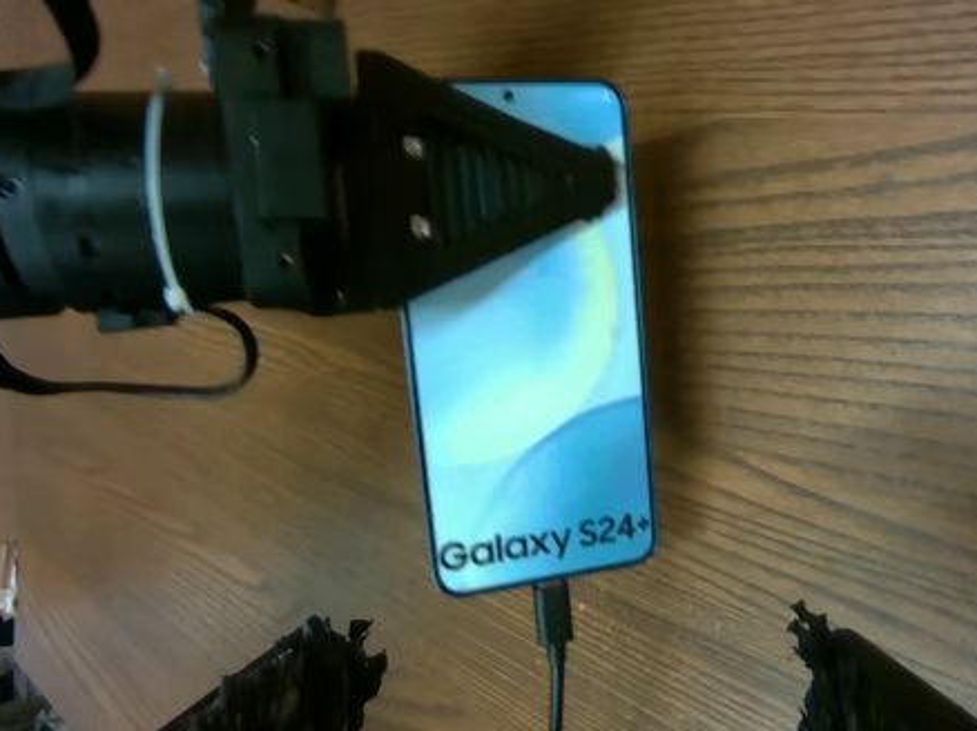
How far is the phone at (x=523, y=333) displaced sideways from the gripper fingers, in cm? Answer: left: 2.3 centimetres
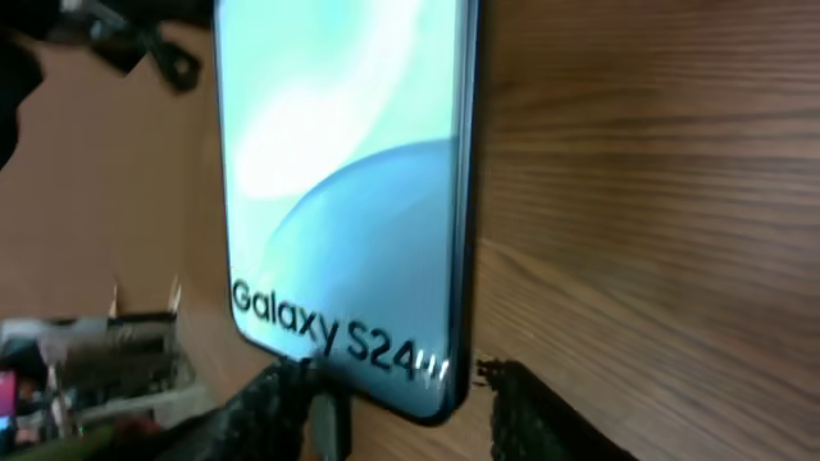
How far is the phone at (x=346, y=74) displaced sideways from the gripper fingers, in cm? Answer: left: 1.1 centimetres
